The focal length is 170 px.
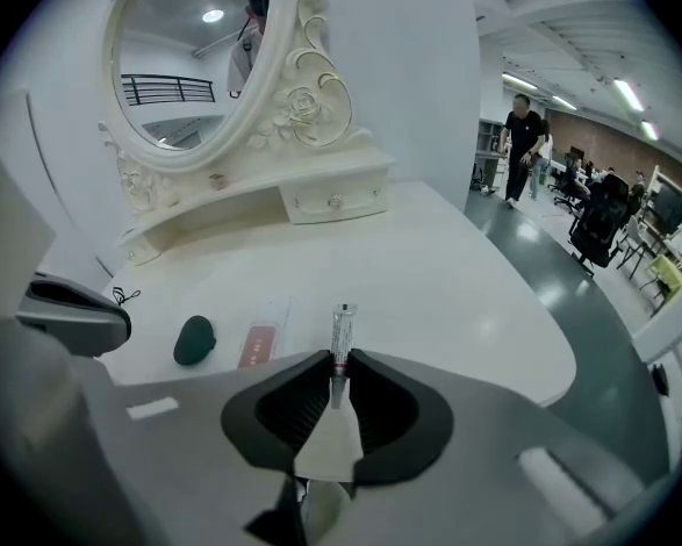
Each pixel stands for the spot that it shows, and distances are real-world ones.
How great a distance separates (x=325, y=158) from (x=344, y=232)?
14.5cm

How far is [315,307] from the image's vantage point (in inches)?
6.77

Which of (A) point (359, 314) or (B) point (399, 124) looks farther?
(B) point (399, 124)

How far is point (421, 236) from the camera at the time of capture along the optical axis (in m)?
0.226

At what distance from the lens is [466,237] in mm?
211

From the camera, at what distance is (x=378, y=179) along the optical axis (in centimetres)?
24.1

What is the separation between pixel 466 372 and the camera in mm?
106

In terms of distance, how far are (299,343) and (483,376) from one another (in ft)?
0.499

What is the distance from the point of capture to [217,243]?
1.012 feet

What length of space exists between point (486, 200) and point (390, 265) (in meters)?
2.818

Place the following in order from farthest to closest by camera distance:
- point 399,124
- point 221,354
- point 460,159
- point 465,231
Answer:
point 460,159 > point 399,124 > point 465,231 > point 221,354

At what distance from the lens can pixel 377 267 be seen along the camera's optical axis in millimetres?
197

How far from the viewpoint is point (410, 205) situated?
29.4cm

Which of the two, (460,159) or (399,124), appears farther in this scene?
(460,159)

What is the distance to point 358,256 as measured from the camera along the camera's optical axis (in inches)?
8.52

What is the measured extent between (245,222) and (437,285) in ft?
1.243

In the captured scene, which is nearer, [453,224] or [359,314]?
[359,314]

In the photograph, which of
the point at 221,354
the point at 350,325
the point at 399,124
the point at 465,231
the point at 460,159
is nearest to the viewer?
the point at 350,325

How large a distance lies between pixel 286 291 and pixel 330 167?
173 millimetres

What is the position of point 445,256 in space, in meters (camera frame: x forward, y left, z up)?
(0.193, -0.127, 0.020)

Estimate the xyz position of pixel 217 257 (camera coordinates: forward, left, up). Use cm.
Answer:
(27.0, 21.5, 2.6)

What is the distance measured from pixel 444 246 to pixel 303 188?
0.710ft

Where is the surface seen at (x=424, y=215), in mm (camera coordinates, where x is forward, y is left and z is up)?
(263, -138, 94)
